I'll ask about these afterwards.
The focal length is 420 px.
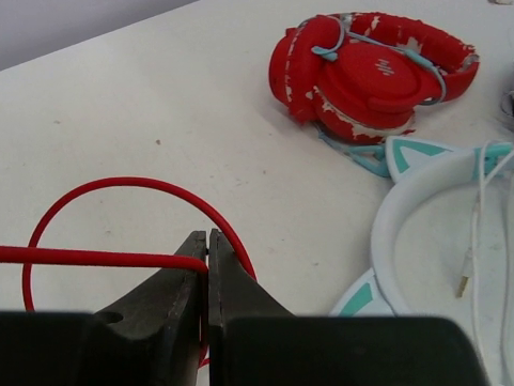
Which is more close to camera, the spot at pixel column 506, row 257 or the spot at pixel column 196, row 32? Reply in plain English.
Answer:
The spot at pixel column 506, row 257 is in front.
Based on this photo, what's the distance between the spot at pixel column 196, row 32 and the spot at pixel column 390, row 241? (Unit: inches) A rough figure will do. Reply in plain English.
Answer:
approx 15 in
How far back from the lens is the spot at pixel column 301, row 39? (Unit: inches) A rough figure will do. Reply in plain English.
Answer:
I'd estimate 13 in.
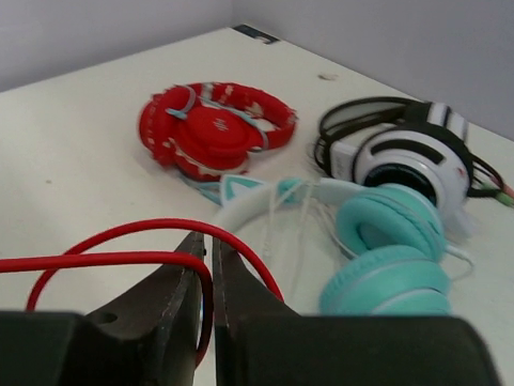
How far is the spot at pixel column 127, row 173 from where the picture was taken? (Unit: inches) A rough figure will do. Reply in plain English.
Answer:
The camera is 18 in from the spot at pixel column 127, row 173.
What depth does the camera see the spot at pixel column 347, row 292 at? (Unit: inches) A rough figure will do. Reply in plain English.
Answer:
The camera is 11 in from the spot at pixel column 347, row 292.
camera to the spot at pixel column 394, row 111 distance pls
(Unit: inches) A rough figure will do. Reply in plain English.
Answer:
The spot at pixel column 394, row 111 sits about 18 in away.
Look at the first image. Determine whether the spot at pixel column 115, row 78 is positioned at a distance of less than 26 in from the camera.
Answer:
Yes.
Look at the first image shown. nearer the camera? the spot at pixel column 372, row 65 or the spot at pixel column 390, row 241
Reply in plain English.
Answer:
It's the spot at pixel column 390, row 241.
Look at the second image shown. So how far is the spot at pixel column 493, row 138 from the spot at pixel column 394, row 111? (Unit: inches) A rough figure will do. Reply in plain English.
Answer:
7 in
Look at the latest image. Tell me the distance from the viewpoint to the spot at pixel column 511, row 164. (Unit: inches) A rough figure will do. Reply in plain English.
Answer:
The spot at pixel column 511, row 164 sits about 20 in away.
